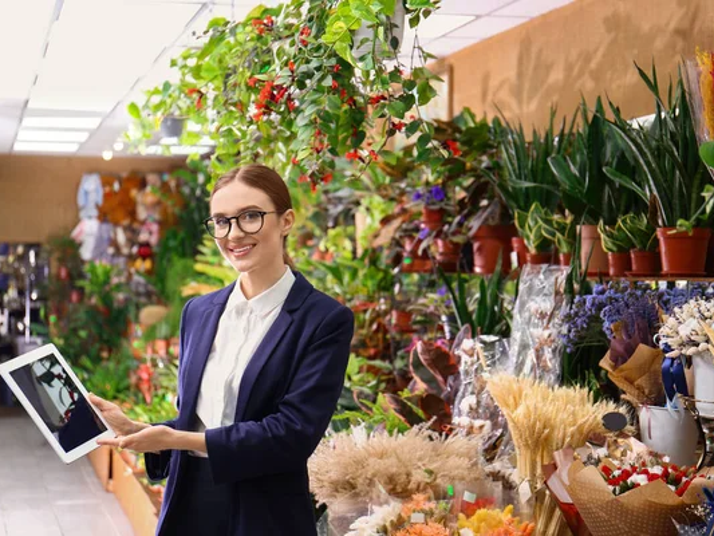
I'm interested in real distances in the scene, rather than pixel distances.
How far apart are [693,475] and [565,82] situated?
8.91ft

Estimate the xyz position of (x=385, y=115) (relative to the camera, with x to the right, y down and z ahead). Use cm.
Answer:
(9, -49, 326)

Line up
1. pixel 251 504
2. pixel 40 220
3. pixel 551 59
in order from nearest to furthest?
pixel 251 504 < pixel 551 59 < pixel 40 220

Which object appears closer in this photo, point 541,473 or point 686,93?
point 541,473

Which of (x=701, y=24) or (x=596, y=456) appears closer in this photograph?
(x=596, y=456)

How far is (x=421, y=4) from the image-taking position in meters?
2.97

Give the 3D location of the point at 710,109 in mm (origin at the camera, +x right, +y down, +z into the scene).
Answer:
(992, -446, 2858)

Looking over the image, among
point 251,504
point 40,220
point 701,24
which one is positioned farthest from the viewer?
point 40,220

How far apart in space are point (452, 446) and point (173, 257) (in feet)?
26.0

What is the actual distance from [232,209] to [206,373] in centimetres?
36

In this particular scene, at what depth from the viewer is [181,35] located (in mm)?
5246

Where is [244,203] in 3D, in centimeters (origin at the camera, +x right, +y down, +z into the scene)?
(-24, -14, 217)

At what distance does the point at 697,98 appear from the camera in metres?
2.94

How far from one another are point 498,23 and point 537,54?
0.98ft

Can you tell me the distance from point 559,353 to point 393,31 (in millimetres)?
1195

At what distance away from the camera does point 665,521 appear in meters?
2.18

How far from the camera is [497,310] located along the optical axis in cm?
407

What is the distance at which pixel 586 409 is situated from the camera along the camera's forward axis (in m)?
2.72

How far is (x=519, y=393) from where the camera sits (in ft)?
9.04

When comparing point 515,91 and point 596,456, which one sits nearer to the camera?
point 596,456

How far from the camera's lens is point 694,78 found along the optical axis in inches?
115

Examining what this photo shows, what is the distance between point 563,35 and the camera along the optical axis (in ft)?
15.8

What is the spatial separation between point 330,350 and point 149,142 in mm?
8102
